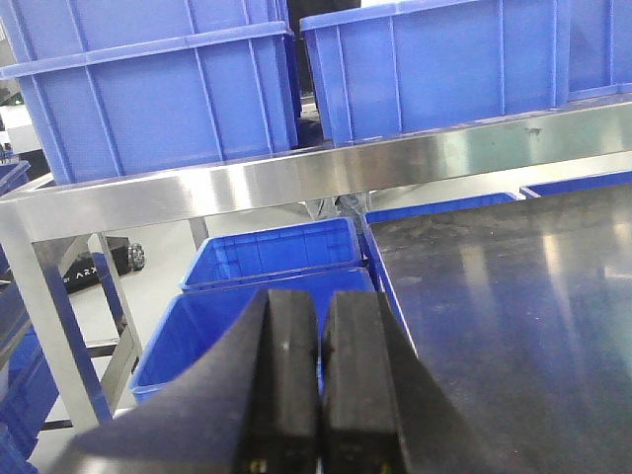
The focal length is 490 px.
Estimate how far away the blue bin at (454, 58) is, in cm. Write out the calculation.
Actual span ≈ 32.2 cm
Opposite edges: (314, 81), (569, 40)
Apparent span = √((569 − 314)² + (81 − 40)²) = 258 px
Distance = focal length × actual span ÷ apparent span = 490 × 32.2 ÷ 258 = 61.2 cm
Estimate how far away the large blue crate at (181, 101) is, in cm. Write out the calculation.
Actual span ≈ 32.0 cm
Opposite edges: (35, 125), (290, 85)
Apparent span = √((290 − 35)² + (125 − 85)²) = 258 px
Distance = focal length × actual span ÷ apparent span = 490 × 32.0 ÷ 258 = 60.8 cm
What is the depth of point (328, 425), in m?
0.079
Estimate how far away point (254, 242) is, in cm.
136.5
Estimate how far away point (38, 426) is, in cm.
113.2
